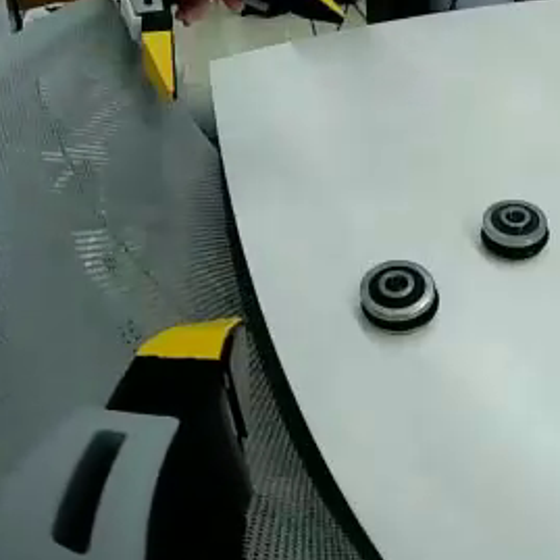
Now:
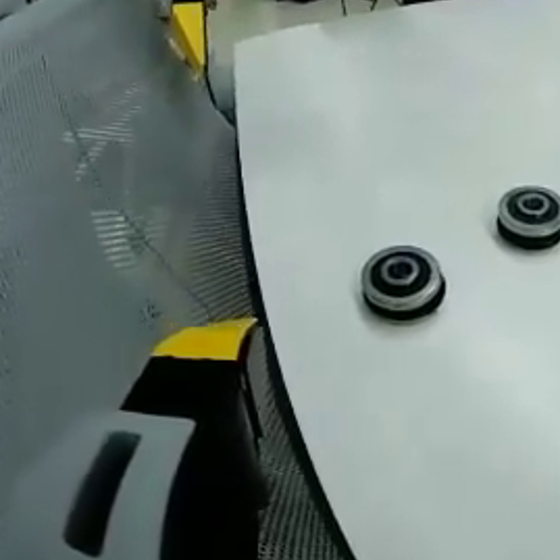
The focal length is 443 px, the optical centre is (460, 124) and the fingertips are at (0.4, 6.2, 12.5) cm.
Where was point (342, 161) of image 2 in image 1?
[326, 179]
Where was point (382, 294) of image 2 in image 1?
[379, 306]
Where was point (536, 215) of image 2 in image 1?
[518, 227]
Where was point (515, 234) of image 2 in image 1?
[499, 245]
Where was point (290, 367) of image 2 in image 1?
[296, 380]
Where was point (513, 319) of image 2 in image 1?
[503, 325]
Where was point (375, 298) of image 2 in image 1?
[374, 310]
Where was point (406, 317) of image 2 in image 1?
[403, 328]
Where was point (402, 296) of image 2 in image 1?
[399, 308]
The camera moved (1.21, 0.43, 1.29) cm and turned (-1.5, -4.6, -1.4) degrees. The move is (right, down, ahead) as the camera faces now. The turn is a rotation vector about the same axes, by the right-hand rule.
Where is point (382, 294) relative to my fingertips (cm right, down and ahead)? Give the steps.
In image 1: (379, 306)
Lens distortion: large, but it mostly cancels out here
Without the rotation = (379, 306) rotated by (1.5, 4.6, 1.4) degrees = (412, 289)
Shift in x = 412 − 382 = 30 px
Pixels from centre = 412 − 460 = -48 px
Depth = (focal length × move right − pixels from centre × move ahead) / shift = (443 × 1.21 − (-48) × 1.29) / 30 = (536.03 − (-61.92)) / 30 = 597.95 / 30 = 19.9 cm
Right of the camera ≈ -3.8 cm
Down from the camera ≈ 8.2 cm
From the fingertips = (right, down, depth) − fingertips = (-3.8, 8.2, 19.9) − (0.4, 6.2, 12.5) = (-4.2, 2.0, 7.4) cm
If I closed now, would that point be between the fingertips? no
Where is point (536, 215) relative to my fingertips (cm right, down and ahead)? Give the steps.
In image 1: (518, 227)
Lens distortion: small
Without the rotation = (518, 227) rotated by (1.5, 4.6, 1.4) degrees = (552, 218)
Shift in x = 552 − 536 = 16 px
Pixels from centre = 552 − 460 = 92 px
Depth = (focal length × move right − pixels from centre × move ahead) / shift = (443 × 1.21 − 92 × 1.29) / 16 = (536.03 − 118.68) / 16 = 417.35 / 16 = 26.1 cm
Right of the camera ≈ 4.6 cm
Down from the camera ≈ 5.5 cm
From the fingertips = (right, down, depth) − fingertips = (4.6, 5.5, 26.1) − (0.4, 6.2, 12.5) = (4.2, -0.7, 13.6) cm
If I closed now, would that point be between the fingertips? no
